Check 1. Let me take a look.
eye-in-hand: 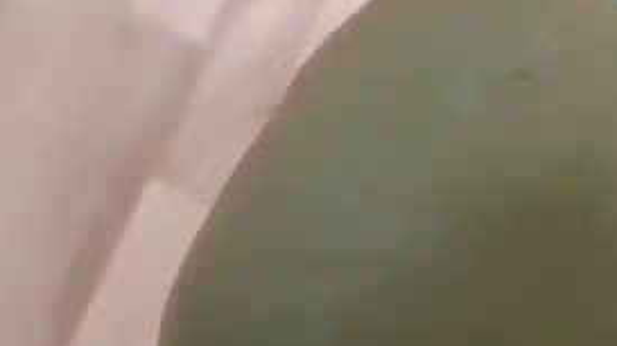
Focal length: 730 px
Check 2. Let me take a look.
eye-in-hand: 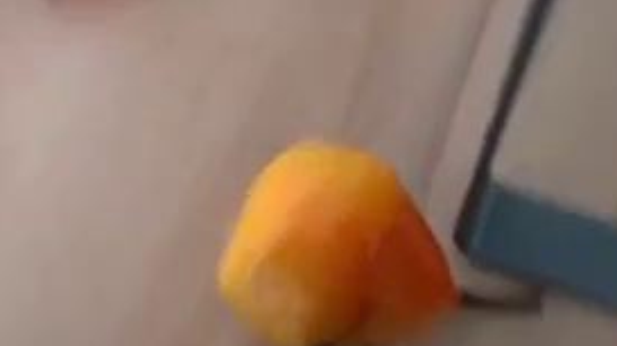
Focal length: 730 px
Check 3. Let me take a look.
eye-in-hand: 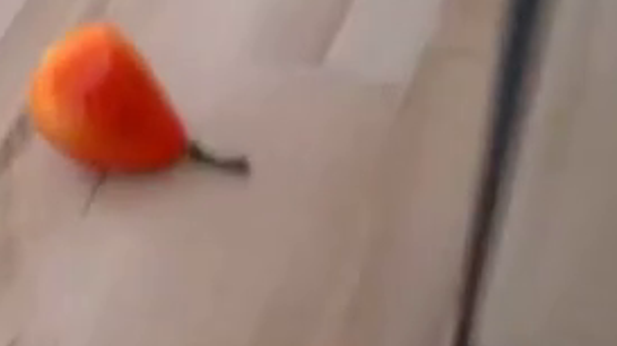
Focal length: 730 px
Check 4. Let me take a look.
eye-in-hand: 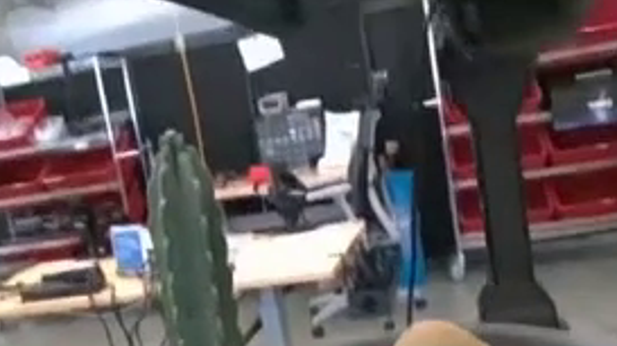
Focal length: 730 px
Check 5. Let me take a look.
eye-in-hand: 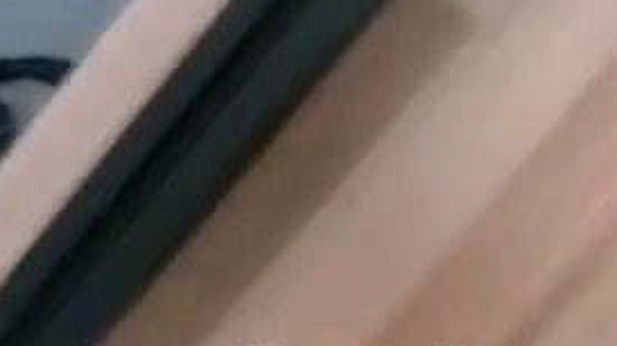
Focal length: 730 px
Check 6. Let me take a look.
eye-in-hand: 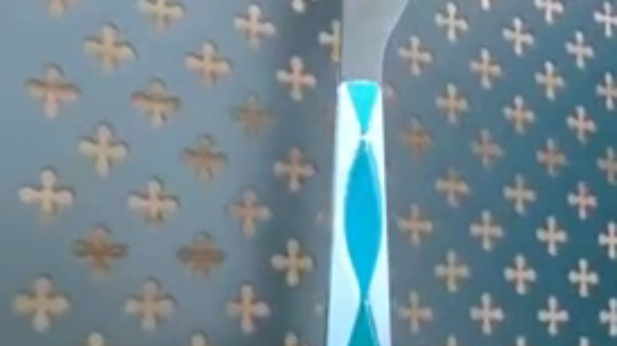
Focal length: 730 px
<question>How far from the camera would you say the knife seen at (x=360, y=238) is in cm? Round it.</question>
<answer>From where the picture was taken, the knife seen at (x=360, y=238) is about 10 cm away.</answer>
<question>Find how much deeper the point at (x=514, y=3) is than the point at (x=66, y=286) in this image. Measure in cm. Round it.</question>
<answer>In this image, the point at (x=514, y=3) is behind the point at (x=66, y=286) by roughly 5 cm.</answer>
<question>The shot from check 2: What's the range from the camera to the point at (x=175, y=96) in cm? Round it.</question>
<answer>The point at (x=175, y=96) has a depth from the camera of 14 cm.</answer>
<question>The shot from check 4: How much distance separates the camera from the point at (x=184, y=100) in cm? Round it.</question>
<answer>Relative to the camera, the point at (x=184, y=100) sits at a depth of 539 cm.</answer>
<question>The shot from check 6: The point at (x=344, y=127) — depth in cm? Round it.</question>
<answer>From where the picture was taken, the point at (x=344, y=127) is about 11 cm away.</answer>
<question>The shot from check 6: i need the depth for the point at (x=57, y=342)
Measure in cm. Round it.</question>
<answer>The z-distance from the camera to the point at (x=57, y=342) is 10 cm.</answer>
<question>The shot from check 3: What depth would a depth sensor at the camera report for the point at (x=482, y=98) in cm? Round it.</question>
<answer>Along the camera's viewing axis, the point at (x=482, y=98) is 17 cm out.</answer>
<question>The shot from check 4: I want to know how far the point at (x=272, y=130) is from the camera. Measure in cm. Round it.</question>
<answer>Looking through the camera, the point at (x=272, y=130) is about 509 cm away.</answer>
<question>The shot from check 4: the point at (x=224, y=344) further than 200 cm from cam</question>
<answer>no</answer>
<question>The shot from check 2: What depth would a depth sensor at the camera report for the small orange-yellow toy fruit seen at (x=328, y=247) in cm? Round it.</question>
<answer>Judging by eye, the small orange-yellow toy fruit seen at (x=328, y=247) is 10 cm from the camera.</answer>
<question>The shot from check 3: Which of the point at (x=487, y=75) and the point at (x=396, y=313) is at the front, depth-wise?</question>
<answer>Comparing how far the point at (x=487, y=75) and the point at (x=396, y=313) are from the camera, the nearer is the point at (x=396, y=313).</answer>
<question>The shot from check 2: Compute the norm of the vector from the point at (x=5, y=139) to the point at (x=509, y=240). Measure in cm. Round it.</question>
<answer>The distance of the point at (x=5, y=139) from the point at (x=509, y=240) is about 9 cm.</answer>
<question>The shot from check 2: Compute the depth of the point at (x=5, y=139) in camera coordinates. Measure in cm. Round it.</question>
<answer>The point at (x=5, y=139) has a depth from the camera of 14 cm.</answer>
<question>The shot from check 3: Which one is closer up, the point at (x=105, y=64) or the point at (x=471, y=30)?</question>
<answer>Of the point at (x=105, y=64) and the point at (x=471, y=30), nearest the camera position is the point at (x=105, y=64).</answer>
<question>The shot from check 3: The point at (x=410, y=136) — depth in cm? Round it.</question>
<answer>The depth of the point at (x=410, y=136) is 17 cm.</answer>
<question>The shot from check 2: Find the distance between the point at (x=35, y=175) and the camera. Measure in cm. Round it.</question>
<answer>Judging by eye, the point at (x=35, y=175) is 14 cm from the camera.</answer>
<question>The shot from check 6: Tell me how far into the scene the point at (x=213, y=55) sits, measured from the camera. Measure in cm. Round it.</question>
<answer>The z-distance from the camera to the point at (x=213, y=55) is 12 cm.</answer>
